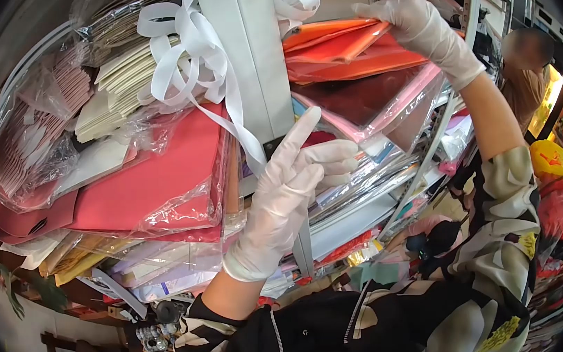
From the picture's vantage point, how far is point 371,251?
1.326 meters

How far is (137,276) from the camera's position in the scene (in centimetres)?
42.1

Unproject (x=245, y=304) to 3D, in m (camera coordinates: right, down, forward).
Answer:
(-0.053, 0.192, 0.273)

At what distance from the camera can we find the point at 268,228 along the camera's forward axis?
19.0 cm

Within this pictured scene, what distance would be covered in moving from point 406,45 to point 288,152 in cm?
20.8

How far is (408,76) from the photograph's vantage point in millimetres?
303

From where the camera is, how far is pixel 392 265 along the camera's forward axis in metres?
1.450

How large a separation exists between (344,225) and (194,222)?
2.819 feet

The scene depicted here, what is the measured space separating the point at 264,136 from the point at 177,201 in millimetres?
176

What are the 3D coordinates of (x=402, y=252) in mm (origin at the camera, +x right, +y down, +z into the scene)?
(1017, 637, 1488)

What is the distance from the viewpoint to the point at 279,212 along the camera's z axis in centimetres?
18.4

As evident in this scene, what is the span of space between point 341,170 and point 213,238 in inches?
5.92

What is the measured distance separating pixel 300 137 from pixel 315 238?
814 millimetres

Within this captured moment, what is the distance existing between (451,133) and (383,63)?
652mm

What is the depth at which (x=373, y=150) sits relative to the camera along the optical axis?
0.886ft

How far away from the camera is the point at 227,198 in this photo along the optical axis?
8.25 inches

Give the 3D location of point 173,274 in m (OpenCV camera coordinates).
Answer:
(-0.287, 0.264, 0.473)

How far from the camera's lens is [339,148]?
8.69 inches
